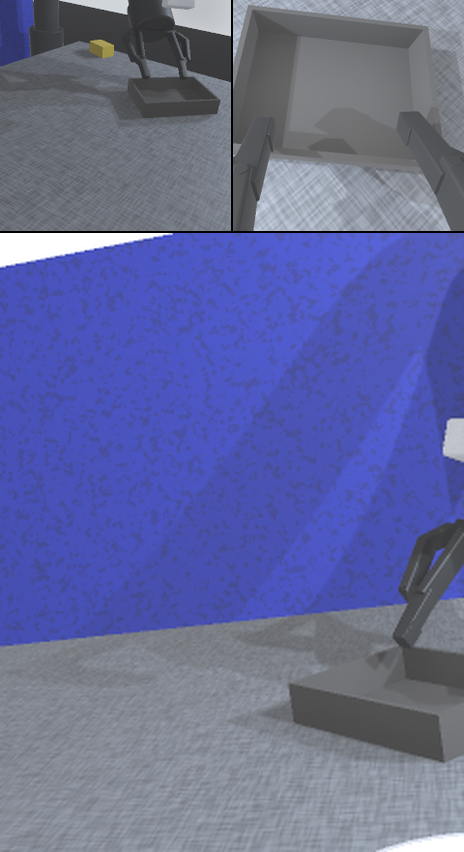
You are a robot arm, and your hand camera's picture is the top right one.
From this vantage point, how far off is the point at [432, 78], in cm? Looks like 14.6 cm.
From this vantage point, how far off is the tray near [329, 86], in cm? Looks like 15.4 cm.
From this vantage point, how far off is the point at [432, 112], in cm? Looks like 14.0 cm.
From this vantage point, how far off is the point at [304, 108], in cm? Looks like 14.5 cm.
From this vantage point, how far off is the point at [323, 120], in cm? Looks like 14.6 cm.
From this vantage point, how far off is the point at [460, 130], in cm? Looks like 17.0 cm.
